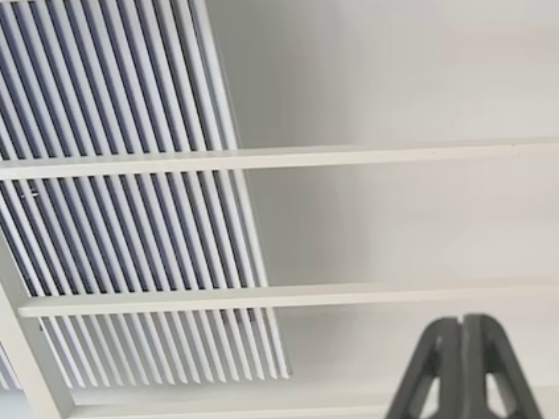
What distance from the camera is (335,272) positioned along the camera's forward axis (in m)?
1.129

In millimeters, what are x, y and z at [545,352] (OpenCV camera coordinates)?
(458, 247, 1057)

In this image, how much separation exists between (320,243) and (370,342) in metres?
0.201

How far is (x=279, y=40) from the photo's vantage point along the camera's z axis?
99.2 centimetres

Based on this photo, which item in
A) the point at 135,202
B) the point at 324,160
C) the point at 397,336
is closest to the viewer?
the point at 324,160

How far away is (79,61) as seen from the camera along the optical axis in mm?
871

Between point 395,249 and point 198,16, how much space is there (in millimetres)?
484

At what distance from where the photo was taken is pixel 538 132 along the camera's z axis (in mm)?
956

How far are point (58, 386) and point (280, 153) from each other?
1.801ft

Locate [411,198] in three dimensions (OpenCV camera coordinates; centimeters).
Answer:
(21.2, -1.9, 104.6)

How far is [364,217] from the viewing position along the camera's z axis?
107.8 cm

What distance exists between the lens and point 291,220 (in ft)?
3.636

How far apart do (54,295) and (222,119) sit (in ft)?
1.309

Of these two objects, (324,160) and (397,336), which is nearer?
(324,160)

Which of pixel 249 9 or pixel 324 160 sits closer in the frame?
pixel 324 160

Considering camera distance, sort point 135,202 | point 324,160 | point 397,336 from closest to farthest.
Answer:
point 324,160 < point 135,202 < point 397,336

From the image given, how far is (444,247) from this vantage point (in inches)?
42.08

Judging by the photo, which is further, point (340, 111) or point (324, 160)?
point (340, 111)

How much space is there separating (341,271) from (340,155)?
389 millimetres

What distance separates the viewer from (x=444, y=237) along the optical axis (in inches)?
41.76

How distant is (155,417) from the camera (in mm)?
1085

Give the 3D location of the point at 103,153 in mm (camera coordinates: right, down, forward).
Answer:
(-218, -68, 924)

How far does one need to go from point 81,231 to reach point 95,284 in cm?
8.9
